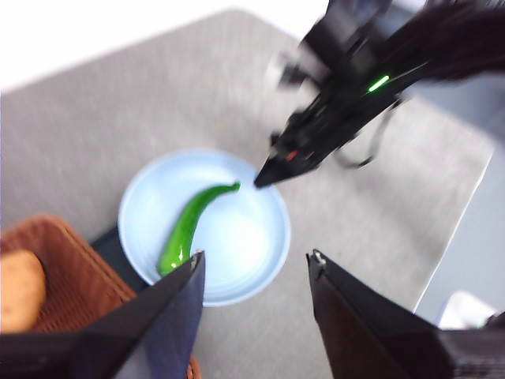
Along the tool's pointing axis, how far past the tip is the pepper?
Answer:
321 millimeters
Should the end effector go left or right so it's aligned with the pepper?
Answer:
Left
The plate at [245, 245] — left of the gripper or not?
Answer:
Yes
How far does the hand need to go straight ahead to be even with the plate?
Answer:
347 millimeters
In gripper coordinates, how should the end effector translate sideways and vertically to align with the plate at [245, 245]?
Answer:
20 millimeters left; 187 millimeters down
